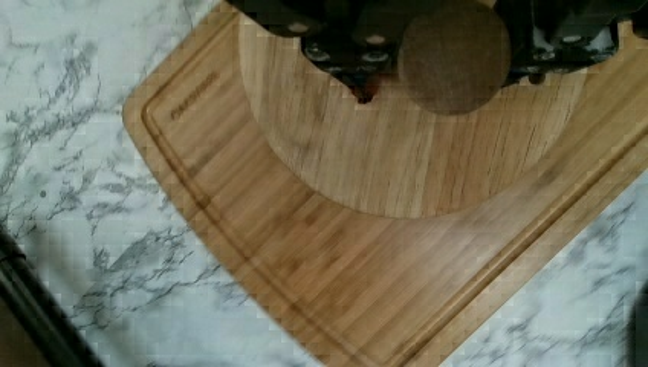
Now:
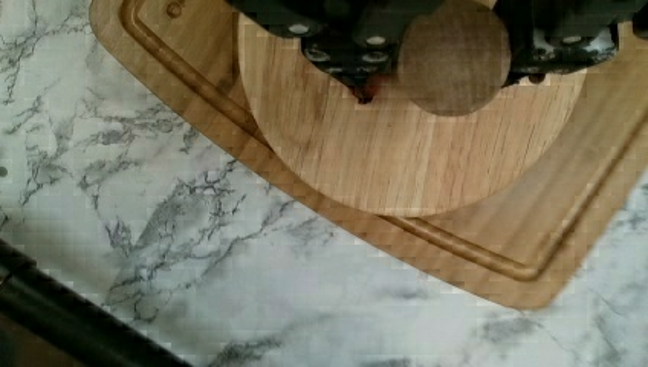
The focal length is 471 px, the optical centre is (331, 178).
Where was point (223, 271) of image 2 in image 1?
[161, 305]
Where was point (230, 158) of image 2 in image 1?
[186, 223]
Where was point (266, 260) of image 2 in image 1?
[193, 306]
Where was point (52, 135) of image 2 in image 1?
[81, 177]
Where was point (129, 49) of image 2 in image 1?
[140, 133]
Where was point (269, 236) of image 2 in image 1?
[200, 287]
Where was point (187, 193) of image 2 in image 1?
[153, 240]
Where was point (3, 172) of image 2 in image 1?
[43, 194]
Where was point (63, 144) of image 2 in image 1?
[85, 185]
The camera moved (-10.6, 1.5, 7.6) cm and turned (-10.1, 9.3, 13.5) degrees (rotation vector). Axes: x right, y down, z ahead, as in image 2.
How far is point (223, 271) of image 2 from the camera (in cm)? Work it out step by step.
Same point in image 1: (161, 305)
Lens distortion: small
Corrected for the turn = (161, 305) rotated by (10.1, -9.3, -13.5) degrees = (105, 271)
Disparity in x = 105 − 223 = -118 px
Pixels from centre = 105 − 331 = -226 px
Depth = (focal length × move right − pixels from centre × move ahead) ÷ disparity = (471 × (-10.6) − (-226) × 7.6) ÷ (-118) = (-4992.6 − (-1717.6)) ÷ (-118) = -3275 ÷ (-118) = 27.8 cm
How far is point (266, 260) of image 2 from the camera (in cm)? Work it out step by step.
Same point in image 1: (193, 306)
Lens distortion: small
Corrected for the turn = (193, 306) rotated by (10.1, -9.3, -13.5) degrees = (138, 263)
Disparity in x = 138 − 266 = -128 px
Pixels from centre = 138 − 331 = -193 px
Depth = (focal length × move right − pixels from centre × move ahead) ÷ disparity = (471 × (-10.6) − (-193) × 7.6) ÷ (-128) = (-4992.6 − (-1466.8)) ÷ (-128) = -3525.8 ÷ (-128) = 27.5 cm
